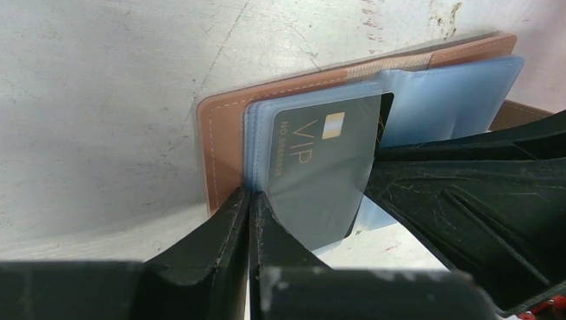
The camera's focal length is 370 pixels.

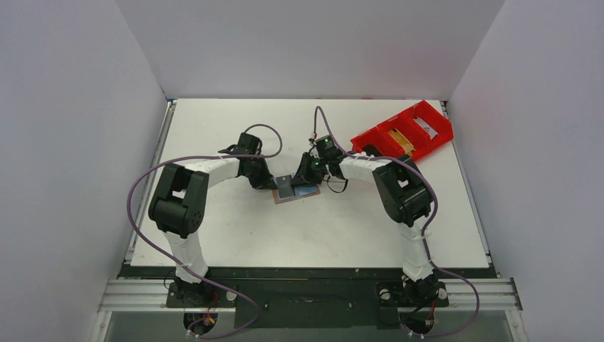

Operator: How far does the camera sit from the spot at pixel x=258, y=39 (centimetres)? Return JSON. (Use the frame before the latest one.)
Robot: {"value_cm": 11.9}
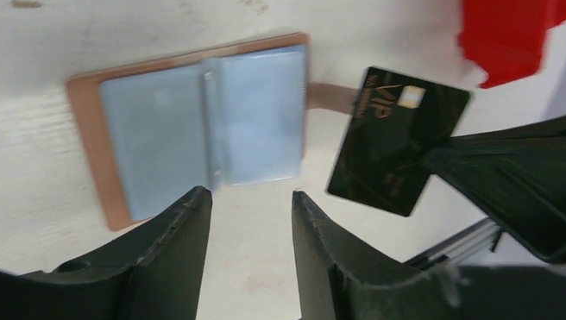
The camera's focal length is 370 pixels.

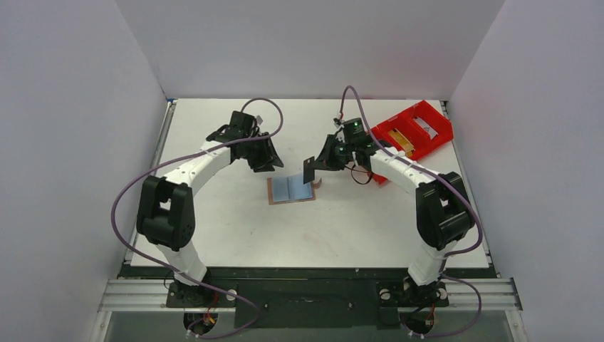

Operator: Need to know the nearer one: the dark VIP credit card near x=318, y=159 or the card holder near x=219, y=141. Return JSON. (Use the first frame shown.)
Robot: {"value": "card holder"}
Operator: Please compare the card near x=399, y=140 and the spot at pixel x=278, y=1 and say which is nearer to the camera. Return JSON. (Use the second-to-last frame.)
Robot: {"value": "card near x=399, y=140"}
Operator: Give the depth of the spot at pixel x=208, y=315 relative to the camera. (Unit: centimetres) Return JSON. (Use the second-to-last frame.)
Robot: {"value_cm": 34.2}
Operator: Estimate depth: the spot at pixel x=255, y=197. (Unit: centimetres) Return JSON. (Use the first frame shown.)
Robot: {"value_cm": 13.2}
